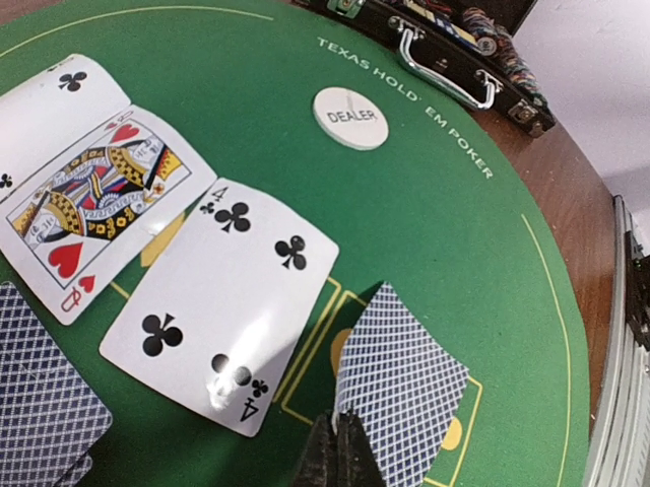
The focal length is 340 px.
What's the z-distance of the surface at [159, 391] from the camera?
[a] 161 mm
[b] 92 mm
b
Based on this photo, what's the distance between the surface at [394, 160] and the surface at [485, 232]?
[a] 74 mm
[b] 135 mm
a
Identify the one closer to the camera: the surface at [491, 378] or the surface at [575, 122].
[a] the surface at [575, 122]
[b] the surface at [491, 378]
b
How far back from the lens is the surface at [394, 160]?
[a] 48 mm
[b] 95 mm
[c] 189 mm
c
how far apart the surface at [622, 214] and the surface at [491, 378]
[a] 978 mm
[b] 480 mm
[c] 236 mm
[d] 116 mm
b
I need to know which is nearer the camera, the surface at [454, 289] or the surface at [622, 214].
[a] the surface at [454, 289]
[b] the surface at [622, 214]
a
Find the depth of the surface at [485, 232].
[a] 202 mm
[b] 95 mm
[c] 910 mm
[d] 429 mm
a
Give an estimate of the distance between the surface at [575, 122] and the surface at [159, 391].
[a] 298 mm
[b] 146 mm
[c] 1244 mm
[d] 609 mm
d
